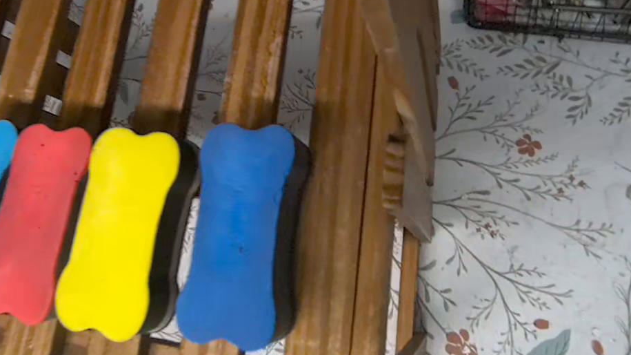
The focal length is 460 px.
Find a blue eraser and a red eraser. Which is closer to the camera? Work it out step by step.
Blue eraser: at (238, 298), depth ~ 15.9 cm
Red eraser: at (49, 163), depth ~ 19.4 cm
Comparison: 15.9 < 19.4
Closer to the camera: blue eraser
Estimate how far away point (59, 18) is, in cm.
23.7
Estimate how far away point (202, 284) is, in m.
0.164
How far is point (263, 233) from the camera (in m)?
0.163
